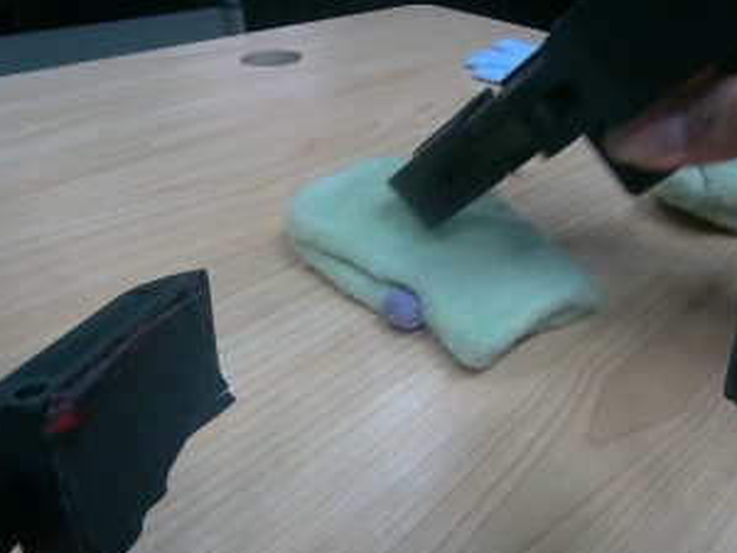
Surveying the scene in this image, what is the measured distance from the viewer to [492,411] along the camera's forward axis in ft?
0.512

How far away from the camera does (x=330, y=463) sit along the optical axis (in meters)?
0.146

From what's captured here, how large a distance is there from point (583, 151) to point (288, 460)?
23.9 centimetres

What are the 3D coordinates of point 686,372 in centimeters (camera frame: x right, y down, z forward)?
(10.3, 3.1, 16.3)

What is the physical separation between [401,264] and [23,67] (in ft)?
5.319

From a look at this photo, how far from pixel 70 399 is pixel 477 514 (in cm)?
10.2

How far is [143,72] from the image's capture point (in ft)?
1.403

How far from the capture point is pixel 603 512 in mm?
129

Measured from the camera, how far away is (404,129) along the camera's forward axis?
0.325 metres

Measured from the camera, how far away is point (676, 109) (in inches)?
5.00

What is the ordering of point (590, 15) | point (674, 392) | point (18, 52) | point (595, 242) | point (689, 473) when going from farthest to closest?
point (18, 52) → point (595, 242) → point (674, 392) → point (689, 473) → point (590, 15)

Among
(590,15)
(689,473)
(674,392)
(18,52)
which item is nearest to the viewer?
(590,15)

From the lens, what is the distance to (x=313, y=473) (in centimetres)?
14.4

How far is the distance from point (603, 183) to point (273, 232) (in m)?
0.166

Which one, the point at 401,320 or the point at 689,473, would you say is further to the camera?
the point at 401,320

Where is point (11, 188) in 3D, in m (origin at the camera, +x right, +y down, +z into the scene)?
(-0.175, -0.044, 0.281)

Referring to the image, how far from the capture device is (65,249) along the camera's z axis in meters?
0.235

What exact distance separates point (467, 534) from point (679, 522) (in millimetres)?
53

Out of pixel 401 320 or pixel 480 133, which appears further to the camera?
pixel 401 320

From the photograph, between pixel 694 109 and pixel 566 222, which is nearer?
pixel 694 109

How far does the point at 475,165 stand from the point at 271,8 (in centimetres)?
167.7

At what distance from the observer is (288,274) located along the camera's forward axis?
0.215 metres

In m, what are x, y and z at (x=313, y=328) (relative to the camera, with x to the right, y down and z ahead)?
(-0.019, 0.018, 0.189)
